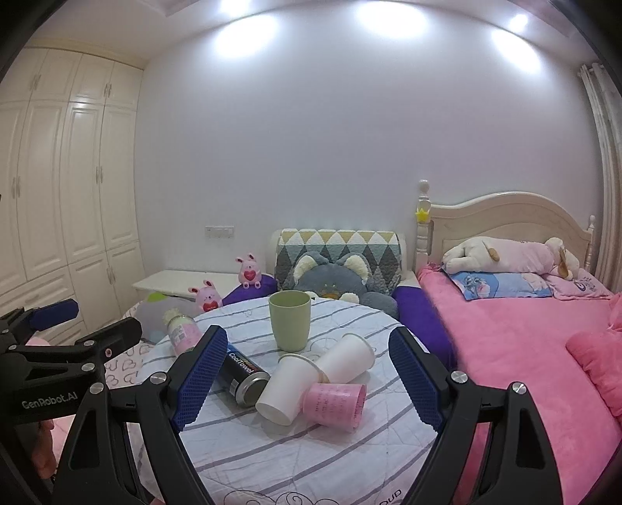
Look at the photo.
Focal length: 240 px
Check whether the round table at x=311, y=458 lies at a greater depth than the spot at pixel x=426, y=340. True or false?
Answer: false
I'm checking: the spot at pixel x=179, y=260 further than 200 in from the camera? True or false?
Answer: false
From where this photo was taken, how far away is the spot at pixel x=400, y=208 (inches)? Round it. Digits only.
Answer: 49
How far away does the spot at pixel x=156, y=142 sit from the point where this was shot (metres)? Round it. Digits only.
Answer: 1.48
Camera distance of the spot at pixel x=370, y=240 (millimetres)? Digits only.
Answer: 1230
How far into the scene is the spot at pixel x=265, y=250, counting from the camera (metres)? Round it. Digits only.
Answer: 1.52
